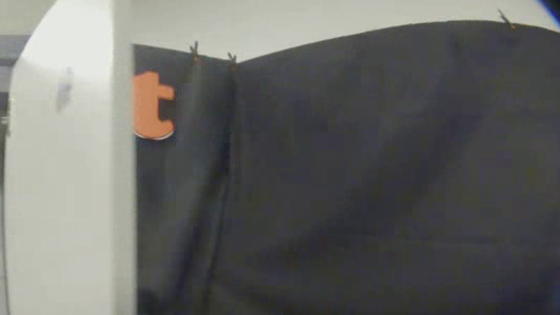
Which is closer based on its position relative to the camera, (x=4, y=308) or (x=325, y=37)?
(x=4, y=308)

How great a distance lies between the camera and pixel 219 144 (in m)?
1.107

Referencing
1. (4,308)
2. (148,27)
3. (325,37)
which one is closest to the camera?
(4,308)

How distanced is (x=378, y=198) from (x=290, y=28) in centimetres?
74.1

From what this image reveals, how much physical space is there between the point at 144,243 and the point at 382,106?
0.818 m

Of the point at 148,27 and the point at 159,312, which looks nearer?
the point at 159,312

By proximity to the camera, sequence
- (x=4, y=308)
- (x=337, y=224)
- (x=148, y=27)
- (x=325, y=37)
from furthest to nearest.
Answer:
(x=148, y=27) → (x=325, y=37) → (x=337, y=224) → (x=4, y=308)

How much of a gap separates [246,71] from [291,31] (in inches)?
9.78

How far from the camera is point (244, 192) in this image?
1069 millimetres

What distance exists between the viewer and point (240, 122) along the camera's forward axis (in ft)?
3.790

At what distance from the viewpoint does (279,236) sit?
0.964m

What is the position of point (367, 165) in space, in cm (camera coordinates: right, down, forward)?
(23.2, 1.3, 89.0)

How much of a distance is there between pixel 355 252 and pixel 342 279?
85mm

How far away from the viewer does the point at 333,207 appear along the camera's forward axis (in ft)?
2.976

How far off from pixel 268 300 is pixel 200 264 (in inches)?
10.35

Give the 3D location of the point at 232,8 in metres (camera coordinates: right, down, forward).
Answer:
(-0.126, -0.737, 1.372)

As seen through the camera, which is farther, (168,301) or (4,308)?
(168,301)

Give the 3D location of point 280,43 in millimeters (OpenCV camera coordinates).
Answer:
(40, -467, 1202)

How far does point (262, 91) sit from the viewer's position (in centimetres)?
114.1

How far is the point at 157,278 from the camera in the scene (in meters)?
0.907

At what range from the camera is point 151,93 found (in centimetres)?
100.2

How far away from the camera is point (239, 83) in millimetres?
1205

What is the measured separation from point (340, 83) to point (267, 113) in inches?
10.42
